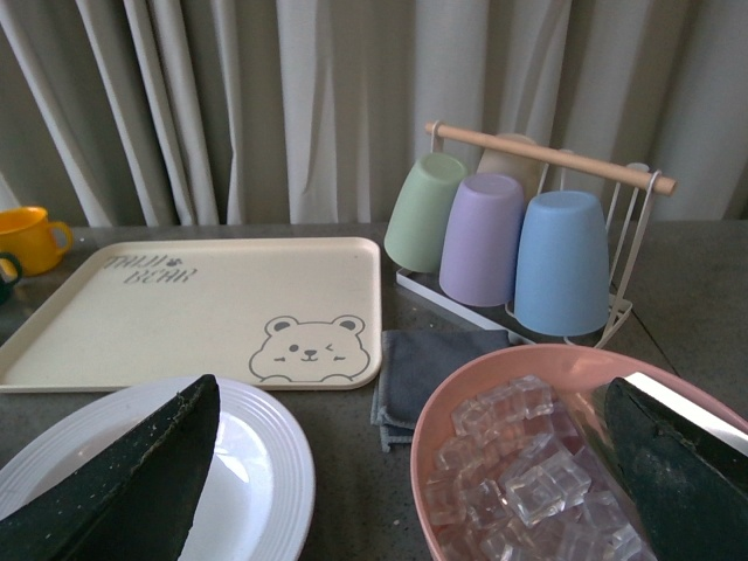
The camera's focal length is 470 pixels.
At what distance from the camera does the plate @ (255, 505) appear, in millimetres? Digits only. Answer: 313
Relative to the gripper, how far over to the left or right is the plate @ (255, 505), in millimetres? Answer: 89 to the left
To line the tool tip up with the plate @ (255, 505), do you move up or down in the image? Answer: down
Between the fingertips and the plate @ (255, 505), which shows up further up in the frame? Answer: the fingertips
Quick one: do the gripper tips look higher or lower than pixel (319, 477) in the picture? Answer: higher
